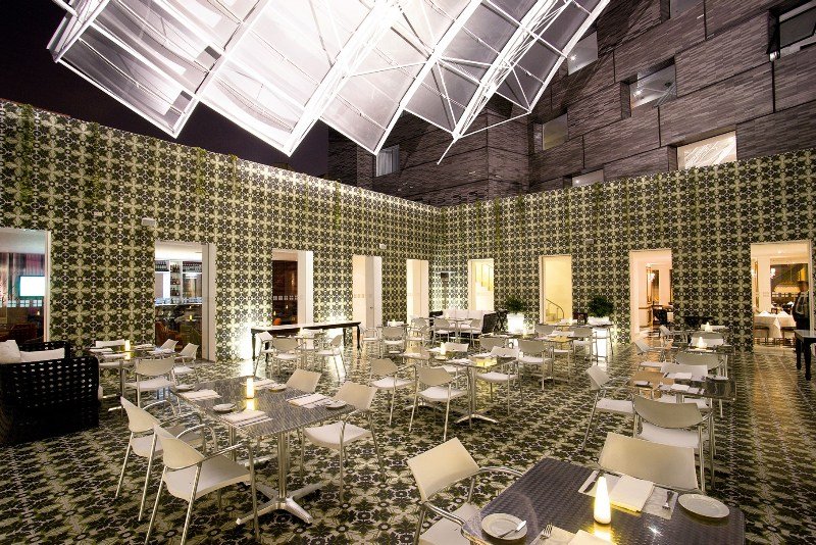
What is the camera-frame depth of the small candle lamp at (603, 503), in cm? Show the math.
Opposite edges: (602, 475), (602, 524)
Actual span parallel to the image plane ≈ 20.2 cm
Apparent span = 524 − 475 = 49 px
Focal length ≈ 390 px
Distance = focal length × actual span / apparent span = 390 × 20.2 / 49 = 160.8 cm
